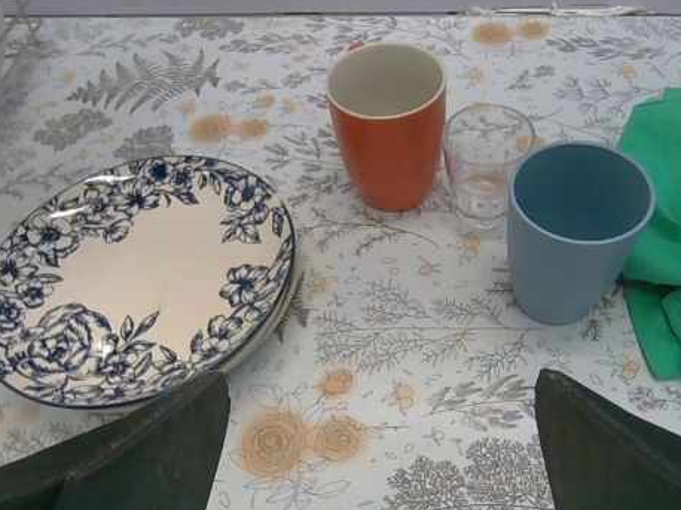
Query: If a strip of tape covers one side edge of the picture far enough to hide the light-blue cup at pixel <582, 198> but not the orange mug at pixel <382, 86>, which edge is it on: left or right?
Result: right
Query: Would a person facing the camera need to reach to their left to get the light-blue cup at pixel <582, 198>?
Result: yes
